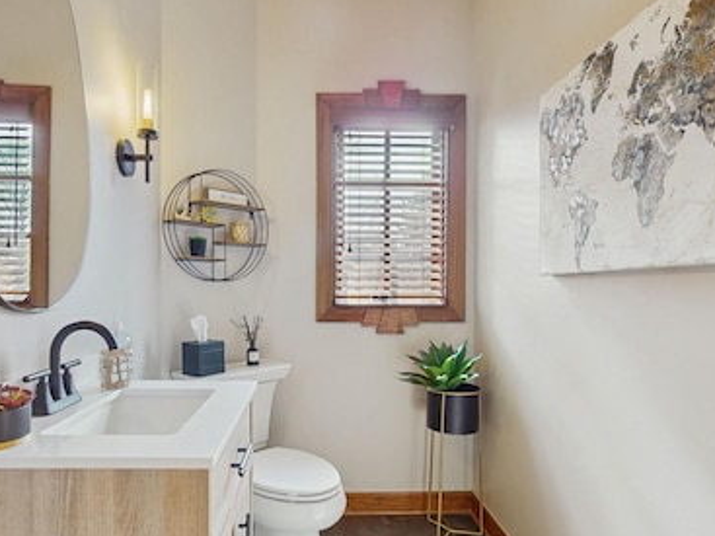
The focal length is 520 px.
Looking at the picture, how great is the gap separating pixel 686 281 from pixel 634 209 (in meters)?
0.24

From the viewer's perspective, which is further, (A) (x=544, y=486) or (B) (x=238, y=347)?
(B) (x=238, y=347)

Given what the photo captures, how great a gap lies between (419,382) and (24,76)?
6.43 feet

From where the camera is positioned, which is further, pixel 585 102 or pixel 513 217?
pixel 513 217

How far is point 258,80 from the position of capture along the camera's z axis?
8.83ft

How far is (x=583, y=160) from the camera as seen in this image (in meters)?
1.64

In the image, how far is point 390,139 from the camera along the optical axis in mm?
2780

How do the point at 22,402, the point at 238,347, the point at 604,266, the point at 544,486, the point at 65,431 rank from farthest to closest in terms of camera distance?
the point at 238,347
the point at 544,486
the point at 604,266
the point at 65,431
the point at 22,402

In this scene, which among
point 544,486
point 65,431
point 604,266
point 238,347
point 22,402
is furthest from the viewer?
point 238,347

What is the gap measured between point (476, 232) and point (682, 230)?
1.57 m

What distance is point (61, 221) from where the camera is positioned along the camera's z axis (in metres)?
1.46

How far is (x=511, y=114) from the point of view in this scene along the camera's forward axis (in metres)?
2.31

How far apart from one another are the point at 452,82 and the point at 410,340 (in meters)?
1.36

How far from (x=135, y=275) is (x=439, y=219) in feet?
5.05

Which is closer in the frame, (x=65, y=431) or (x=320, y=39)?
(x=65, y=431)

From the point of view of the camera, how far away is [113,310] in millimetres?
1865

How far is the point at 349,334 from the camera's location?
2.69 m

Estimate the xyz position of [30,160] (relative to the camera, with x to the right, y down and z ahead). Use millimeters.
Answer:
(-846, -275, 1310)

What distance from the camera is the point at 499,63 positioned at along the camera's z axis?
8.00ft

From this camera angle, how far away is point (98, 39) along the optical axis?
5.87ft

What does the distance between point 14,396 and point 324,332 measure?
175 cm

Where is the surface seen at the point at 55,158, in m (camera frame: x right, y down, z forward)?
(-0.85, -0.30, 1.43)

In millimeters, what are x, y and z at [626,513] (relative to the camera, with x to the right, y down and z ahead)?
(729, 671, 1446)
